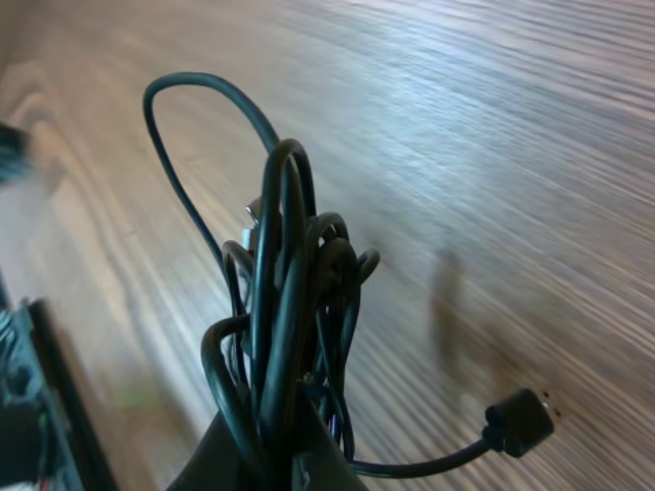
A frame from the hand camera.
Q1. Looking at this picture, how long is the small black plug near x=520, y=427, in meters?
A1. 0.026 m

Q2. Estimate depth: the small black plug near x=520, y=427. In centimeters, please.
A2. 15.2 cm

